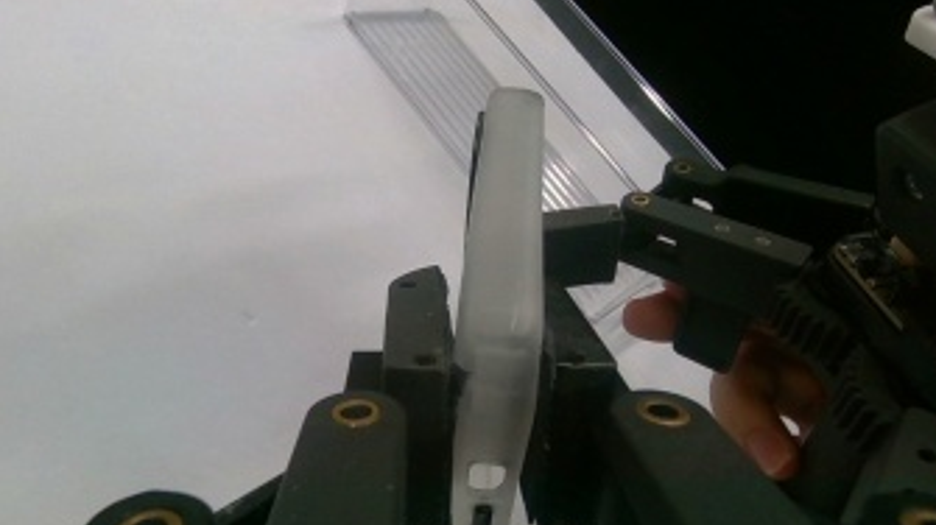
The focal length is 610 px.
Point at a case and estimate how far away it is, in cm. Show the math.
Position in the image: (498, 283)
Endpoints: (458, 365), (538, 371)
Size in pixels = sqrt((538 - 458)^2 + (371 - 365)^2) = 80 px
Actual size: about 1.1 cm
Distance = focal length * actual size / size in pixels = 610 * 1.1 / 80 = 8.4 cm
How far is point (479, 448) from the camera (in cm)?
8.5
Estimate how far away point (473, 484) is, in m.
0.088
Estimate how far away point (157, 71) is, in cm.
28.7
